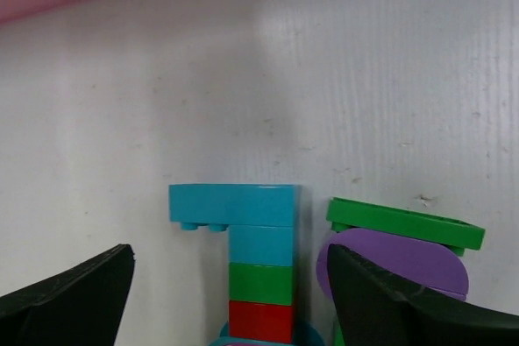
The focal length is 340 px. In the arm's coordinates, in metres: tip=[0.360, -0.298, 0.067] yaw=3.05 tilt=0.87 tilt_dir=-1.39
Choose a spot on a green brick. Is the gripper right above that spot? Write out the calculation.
Green brick: pixel (252, 284)
Where the gripper would land: (241, 246)
Error right in the picture ~ 0.006 m
Error up in the picture ~ -0.019 m
Picture right, in the arm's axes = (cos(yaw), sin(yaw)) = (cos(3.05), sin(3.05)) = (-0.996, 0.091)
Picture up, in the arm's axes = (-sin(yaw), cos(yaw)) = (-0.091, -0.996)
Move = error right * picture right + error up * picture up = 0.006 * (-0.996, 0.091) + (-0.019) * (-0.091, -0.996) = (-0.004, 0.019) m
New position = tip + move = (0.360, -0.298) + (-0.004, 0.019) = (0.356, -0.279) m
Length of the move = sqrt((-0.004)**2 + 0.019**2) = 0.019 m
Lined up (within 0.02 m)? 0.019 < 0.02, so yes
